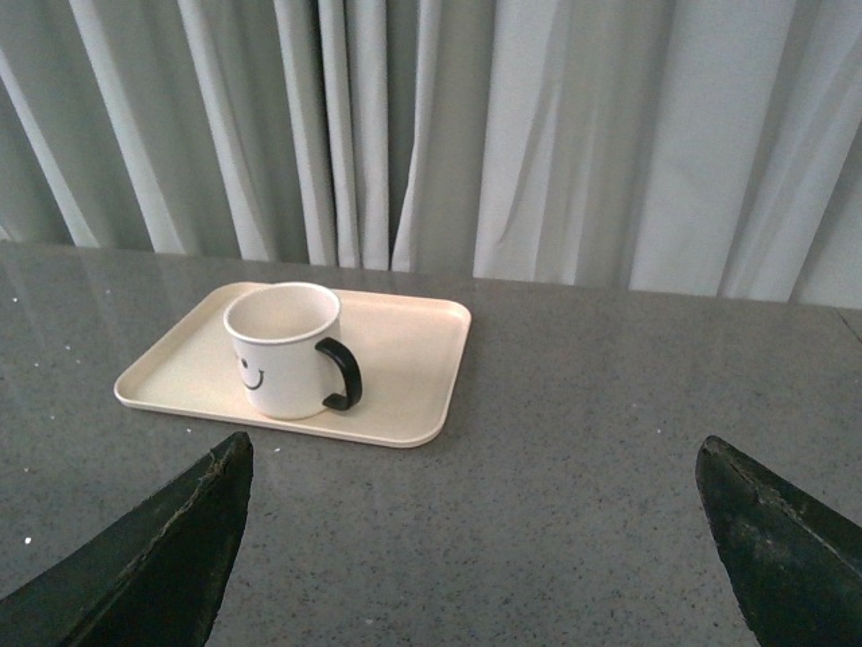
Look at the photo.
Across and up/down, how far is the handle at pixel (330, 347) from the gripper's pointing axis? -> It's 8.7cm left and 15.1cm down in the gripper's frame.
